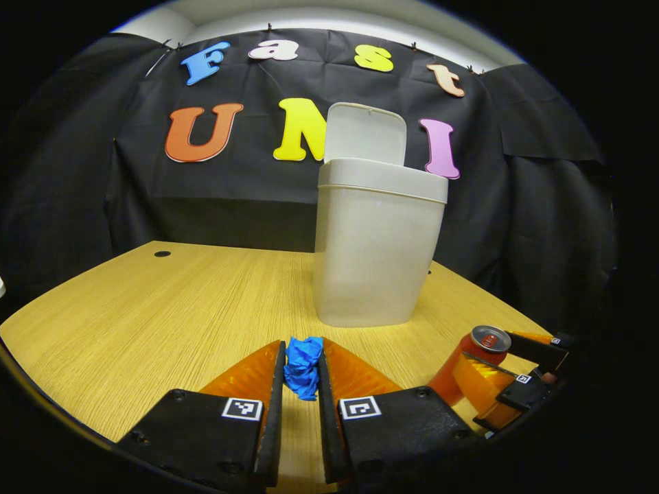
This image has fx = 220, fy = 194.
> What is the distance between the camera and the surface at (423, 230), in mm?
Roughly 294 millimetres.
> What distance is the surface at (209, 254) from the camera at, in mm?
Roughly 549 millimetres.
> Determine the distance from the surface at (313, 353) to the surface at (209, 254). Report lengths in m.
Roughly 0.540 metres.
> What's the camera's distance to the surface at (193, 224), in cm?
Roughly 62.1 centimetres.
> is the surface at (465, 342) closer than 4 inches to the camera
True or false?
False.
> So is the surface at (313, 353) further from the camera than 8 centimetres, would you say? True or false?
True.
